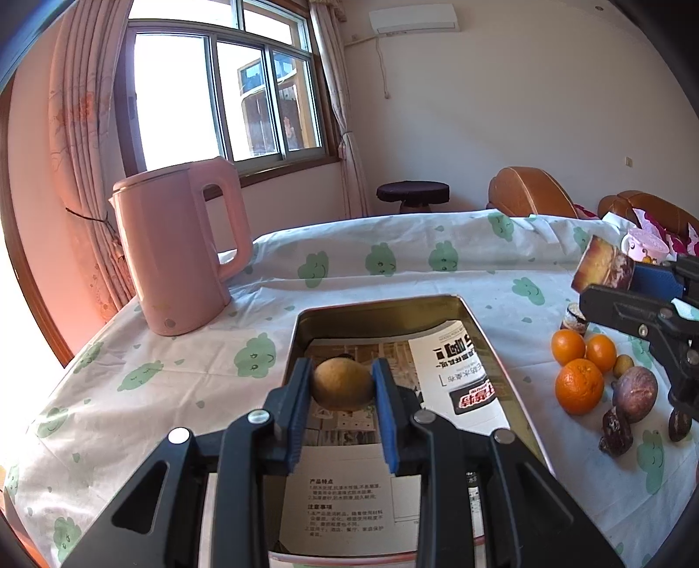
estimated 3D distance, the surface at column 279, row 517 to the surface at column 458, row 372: 17cm
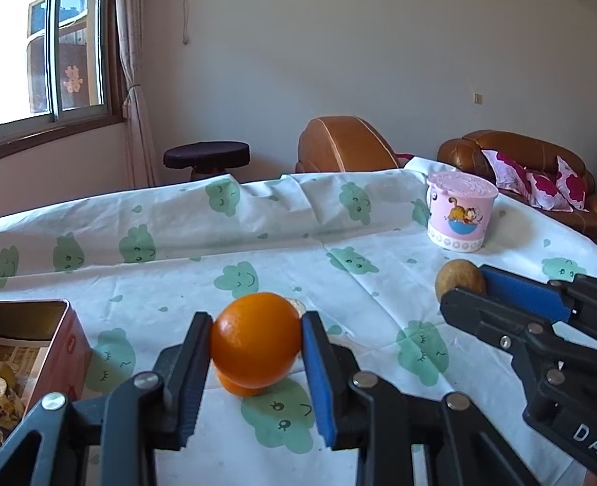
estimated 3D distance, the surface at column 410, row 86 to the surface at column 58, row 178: 256cm
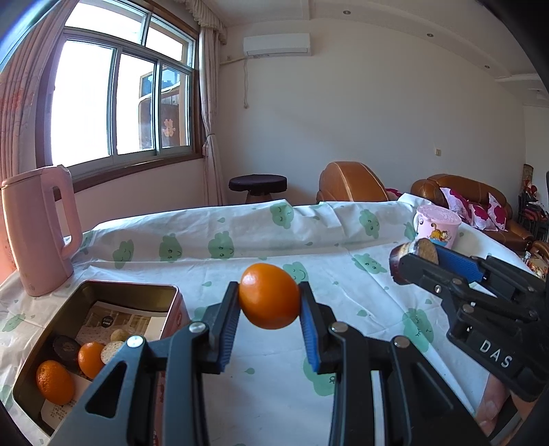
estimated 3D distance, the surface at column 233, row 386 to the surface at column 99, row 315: 19cm
